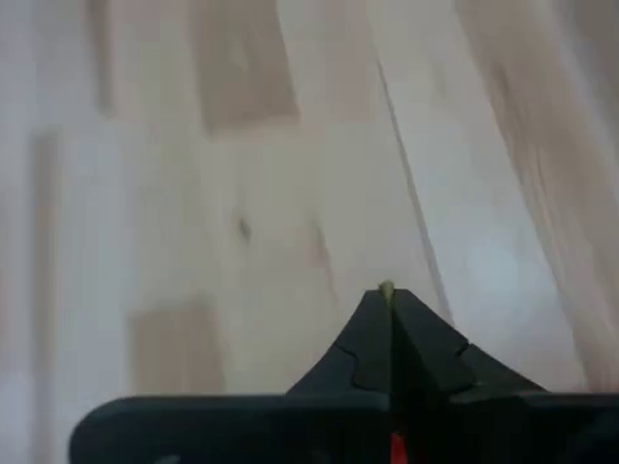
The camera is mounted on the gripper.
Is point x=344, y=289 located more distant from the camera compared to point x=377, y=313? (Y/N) Y.
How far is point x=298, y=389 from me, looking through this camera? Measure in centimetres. It's 6.0 centimetres away.
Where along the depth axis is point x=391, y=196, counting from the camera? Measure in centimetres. It's roughly 18.1 centimetres from the lens.
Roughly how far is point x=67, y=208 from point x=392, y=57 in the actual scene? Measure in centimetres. Around 17.1 centimetres.
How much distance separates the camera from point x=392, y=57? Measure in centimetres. It's 20.0 centimetres away.
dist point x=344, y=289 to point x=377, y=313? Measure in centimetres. Roughly 8.5 centimetres.
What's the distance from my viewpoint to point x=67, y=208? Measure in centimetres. The depth is 20.6 centimetres.
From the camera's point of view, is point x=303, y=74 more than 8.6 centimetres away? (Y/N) Y.
